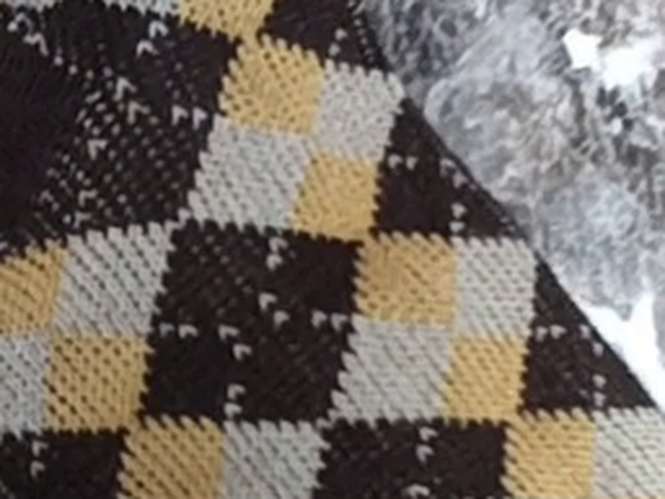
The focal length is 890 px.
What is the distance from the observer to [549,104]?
131 millimetres

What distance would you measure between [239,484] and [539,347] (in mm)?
44

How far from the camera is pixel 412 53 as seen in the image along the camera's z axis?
12.5 centimetres

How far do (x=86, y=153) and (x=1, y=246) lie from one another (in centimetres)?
1.5

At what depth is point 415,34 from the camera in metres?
0.125

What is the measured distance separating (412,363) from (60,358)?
43mm

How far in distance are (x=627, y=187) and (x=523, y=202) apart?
19 mm

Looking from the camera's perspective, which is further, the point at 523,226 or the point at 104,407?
the point at 523,226

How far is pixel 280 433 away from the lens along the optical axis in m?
0.105

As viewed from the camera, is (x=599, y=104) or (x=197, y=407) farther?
(x=599, y=104)

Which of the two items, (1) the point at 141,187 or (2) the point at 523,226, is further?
(2) the point at 523,226

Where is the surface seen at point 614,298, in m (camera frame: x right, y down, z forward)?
(0.043, 0.008, 0.132)

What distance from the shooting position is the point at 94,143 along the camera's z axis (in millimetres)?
104

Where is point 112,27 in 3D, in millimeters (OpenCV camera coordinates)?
(-27, -28, 106)

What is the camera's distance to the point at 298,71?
0.113m

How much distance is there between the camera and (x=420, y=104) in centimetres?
12.4

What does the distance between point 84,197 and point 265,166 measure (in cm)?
2.3

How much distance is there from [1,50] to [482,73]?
0.223ft

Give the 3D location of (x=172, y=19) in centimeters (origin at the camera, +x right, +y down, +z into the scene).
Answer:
(-2.0, -2.9, 10.9)

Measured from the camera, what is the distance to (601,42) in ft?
0.443

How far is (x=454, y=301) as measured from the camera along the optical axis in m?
0.114
